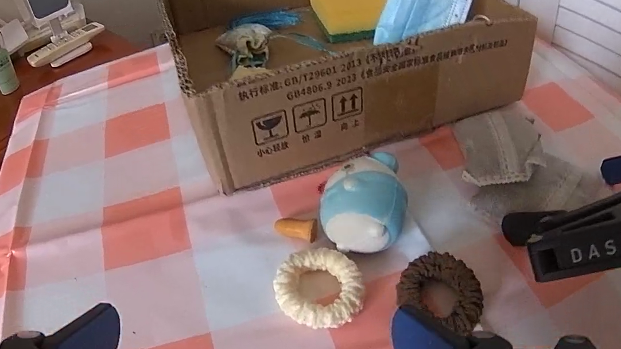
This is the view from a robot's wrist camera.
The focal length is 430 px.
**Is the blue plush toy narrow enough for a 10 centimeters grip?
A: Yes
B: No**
A

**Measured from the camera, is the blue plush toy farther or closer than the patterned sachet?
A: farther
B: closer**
B

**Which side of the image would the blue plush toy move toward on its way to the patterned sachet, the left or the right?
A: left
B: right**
A

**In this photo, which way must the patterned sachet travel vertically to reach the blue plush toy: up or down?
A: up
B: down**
B

